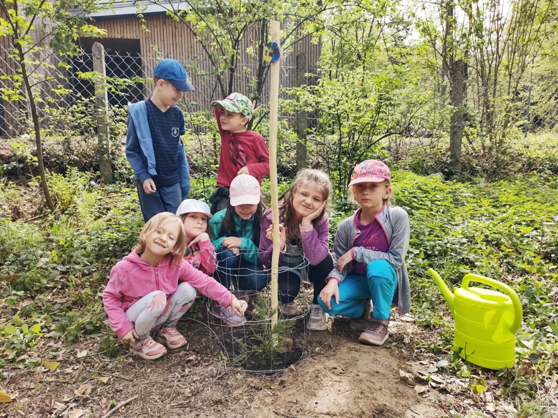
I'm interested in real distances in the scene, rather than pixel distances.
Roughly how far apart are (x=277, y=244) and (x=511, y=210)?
3136 millimetres

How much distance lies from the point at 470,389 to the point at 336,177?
3.44m

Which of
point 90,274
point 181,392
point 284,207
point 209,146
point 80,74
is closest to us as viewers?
point 181,392

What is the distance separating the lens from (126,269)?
2094mm

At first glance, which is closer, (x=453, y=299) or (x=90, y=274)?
(x=453, y=299)

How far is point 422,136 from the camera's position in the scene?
6.25 meters

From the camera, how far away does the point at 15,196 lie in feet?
15.0

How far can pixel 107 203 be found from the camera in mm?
4750

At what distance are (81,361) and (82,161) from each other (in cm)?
417

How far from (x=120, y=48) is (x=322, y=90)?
24.7 ft

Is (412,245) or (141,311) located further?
(412,245)

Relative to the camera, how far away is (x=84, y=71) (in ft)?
24.8

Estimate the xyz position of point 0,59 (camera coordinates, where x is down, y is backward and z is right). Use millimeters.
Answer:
(-2486, -6234, -4639)

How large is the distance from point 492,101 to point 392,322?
5203mm

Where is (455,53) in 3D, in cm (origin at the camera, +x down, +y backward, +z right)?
(-257, -620, 292)

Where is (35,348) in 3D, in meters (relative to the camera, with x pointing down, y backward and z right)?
(0.84, -2.26, -1.47)

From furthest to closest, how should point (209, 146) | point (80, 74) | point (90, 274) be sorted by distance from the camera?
point (209, 146) > point (80, 74) > point (90, 274)

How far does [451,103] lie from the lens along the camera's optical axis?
614cm

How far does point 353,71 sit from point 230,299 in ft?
12.2

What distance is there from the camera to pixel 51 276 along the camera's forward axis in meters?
3.01

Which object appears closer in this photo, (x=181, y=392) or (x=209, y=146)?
(x=181, y=392)

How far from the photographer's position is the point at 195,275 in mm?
2303

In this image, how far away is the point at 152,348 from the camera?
2.15 metres
